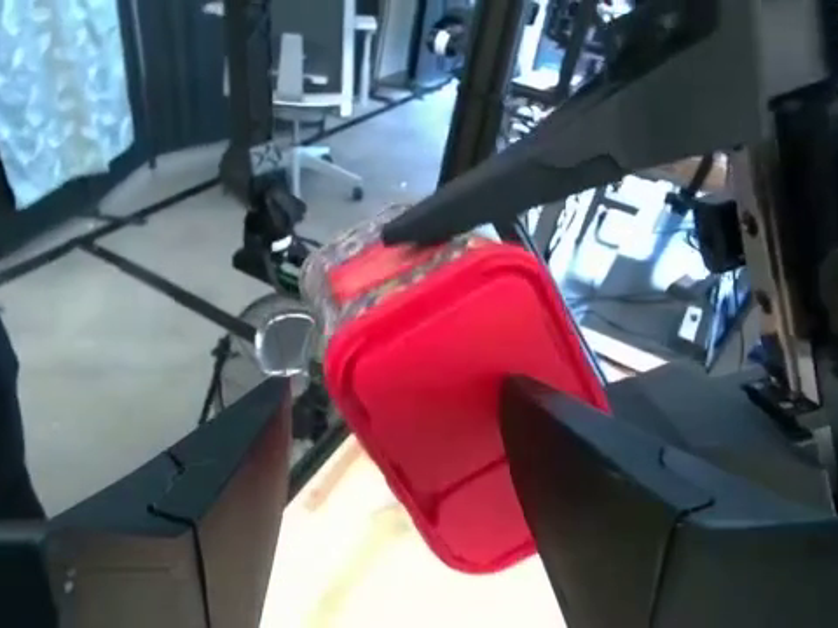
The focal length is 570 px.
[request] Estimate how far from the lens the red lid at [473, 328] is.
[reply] About 0.105 metres.
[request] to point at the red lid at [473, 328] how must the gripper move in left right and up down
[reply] Roughly 0.012 metres to the right and 0.016 metres up.
